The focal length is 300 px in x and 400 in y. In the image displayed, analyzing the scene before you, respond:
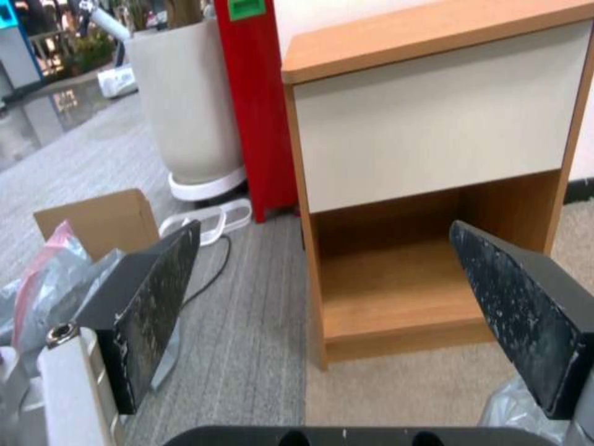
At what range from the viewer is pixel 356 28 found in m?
0.547

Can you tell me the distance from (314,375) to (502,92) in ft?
1.539

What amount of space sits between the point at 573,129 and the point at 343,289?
414mm

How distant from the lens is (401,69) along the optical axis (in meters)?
0.376

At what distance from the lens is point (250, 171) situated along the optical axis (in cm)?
96.4

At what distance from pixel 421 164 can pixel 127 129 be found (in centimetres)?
251.3

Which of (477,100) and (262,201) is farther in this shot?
(262,201)

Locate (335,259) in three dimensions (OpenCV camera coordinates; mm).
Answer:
(90, 66, 716)

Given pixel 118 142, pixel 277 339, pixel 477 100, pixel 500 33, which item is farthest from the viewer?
pixel 118 142

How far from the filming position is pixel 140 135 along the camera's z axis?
2.143m

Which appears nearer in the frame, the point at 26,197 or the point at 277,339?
the point at 277,339

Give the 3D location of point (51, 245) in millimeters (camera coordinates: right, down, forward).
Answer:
(-470, 34, 568)

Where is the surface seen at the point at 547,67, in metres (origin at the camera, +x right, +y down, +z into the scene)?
(0.305, -0.141, 0.365)

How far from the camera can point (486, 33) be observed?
344 millimetres

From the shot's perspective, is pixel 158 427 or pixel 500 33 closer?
pixel 500 33

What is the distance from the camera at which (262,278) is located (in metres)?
0.825

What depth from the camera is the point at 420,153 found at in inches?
16.61

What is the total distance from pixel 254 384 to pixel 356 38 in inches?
20.10

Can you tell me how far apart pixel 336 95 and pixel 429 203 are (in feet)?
1.616

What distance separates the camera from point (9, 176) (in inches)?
79.62

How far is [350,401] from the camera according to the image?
0.542 metres

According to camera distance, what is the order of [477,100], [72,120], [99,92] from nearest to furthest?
1. [477,100]
2. [72,120]
3. [99,92]

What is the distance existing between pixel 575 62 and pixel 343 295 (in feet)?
1.458
